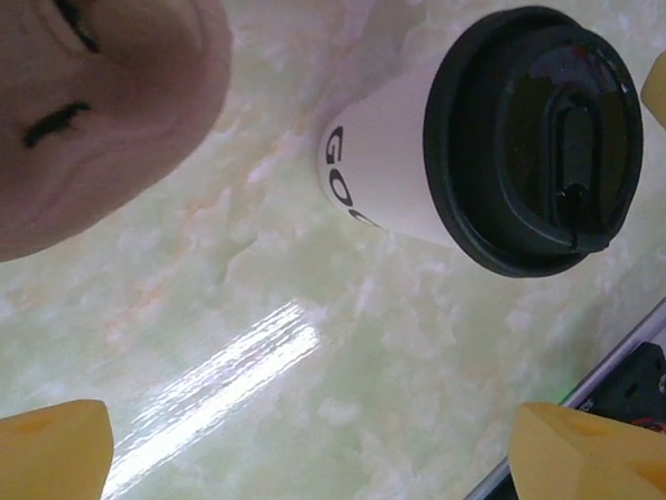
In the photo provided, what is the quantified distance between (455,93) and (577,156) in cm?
4.5

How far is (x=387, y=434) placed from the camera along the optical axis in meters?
0.296

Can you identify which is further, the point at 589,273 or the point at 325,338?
the point at 589,273

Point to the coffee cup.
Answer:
(497, 147)

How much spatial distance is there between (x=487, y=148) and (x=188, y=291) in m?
0.148

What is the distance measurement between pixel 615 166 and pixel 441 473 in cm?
22.3

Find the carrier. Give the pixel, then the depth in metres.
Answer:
[47,83], 0.151 metres

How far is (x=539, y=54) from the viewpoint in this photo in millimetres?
152

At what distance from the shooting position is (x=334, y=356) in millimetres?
274

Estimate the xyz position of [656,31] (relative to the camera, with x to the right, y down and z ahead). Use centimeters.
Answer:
(23.7, -16.0, 37.8)

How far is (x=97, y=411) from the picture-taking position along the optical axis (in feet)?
0.288

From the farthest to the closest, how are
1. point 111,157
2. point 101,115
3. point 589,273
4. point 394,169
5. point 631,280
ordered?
point 631,280
point 589,273
point 394,169
point 101,115
point 111,157

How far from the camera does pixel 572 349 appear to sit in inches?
14.48

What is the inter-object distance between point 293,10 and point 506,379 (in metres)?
0.260

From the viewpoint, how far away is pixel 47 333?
8.09 inches

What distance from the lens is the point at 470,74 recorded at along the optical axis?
0.506ft

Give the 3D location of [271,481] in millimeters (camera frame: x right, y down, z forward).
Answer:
(-32, 120, 263)

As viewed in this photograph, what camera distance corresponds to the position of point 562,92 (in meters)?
0.157

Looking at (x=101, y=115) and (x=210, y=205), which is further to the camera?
(x=210, y=205)
